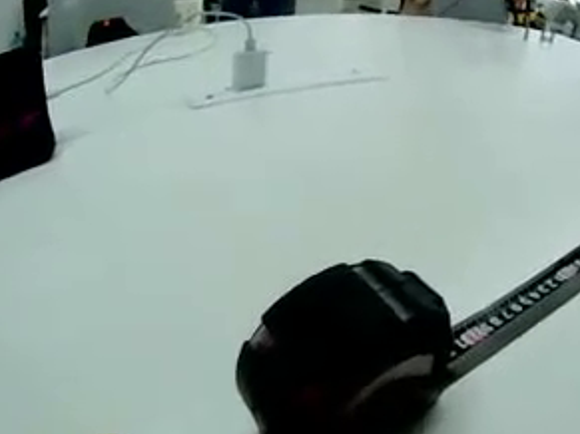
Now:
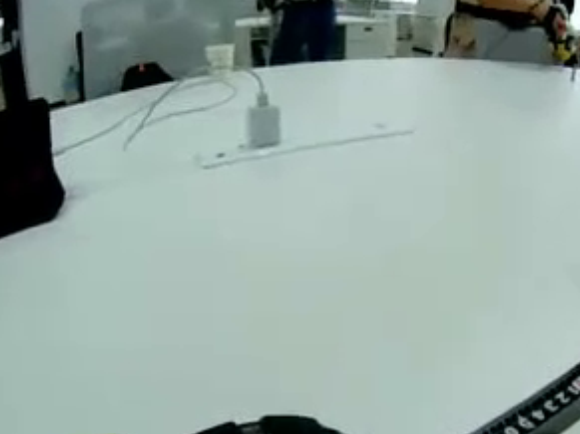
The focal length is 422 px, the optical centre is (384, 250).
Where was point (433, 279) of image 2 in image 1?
[427, 196]
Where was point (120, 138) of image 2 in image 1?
[108, 83]
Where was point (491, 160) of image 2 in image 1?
[459, 104]
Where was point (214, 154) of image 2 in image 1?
[203, 96]
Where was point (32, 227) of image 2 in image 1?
[26, 171]
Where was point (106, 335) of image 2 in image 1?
[132, 253]
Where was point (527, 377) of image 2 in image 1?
[517, 271]
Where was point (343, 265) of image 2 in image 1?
[347, 185]
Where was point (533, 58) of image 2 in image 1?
[490, 18]
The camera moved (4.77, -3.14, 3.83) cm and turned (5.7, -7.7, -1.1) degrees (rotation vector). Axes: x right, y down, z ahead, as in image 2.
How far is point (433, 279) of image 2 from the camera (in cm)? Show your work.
Match in image 1: (427, 196)
Lens distortion: small
With the camera's turn undone = (427, 196) rotated by (-5.7, 7.7, 1.1) degrees = (486, 239)
Shift in x = 486 − 433 = 53 px
Pixels from centre = 486 − 384 = 102 px
Depth = (focal length × move right − pixels from centre × move ahead) ÷ shift = (422 × 4.77 − 102 × 3.83) ÷ 53 = (2012.94 − 390.66) ÷ 53 = 1622.28 ÷ 53 = 30.6 cm
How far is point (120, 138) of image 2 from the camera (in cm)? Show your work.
Match in image 1: (108, 83)
Lens distortion: too large to triangulate
Depth by eye ≈ 54.2 cm
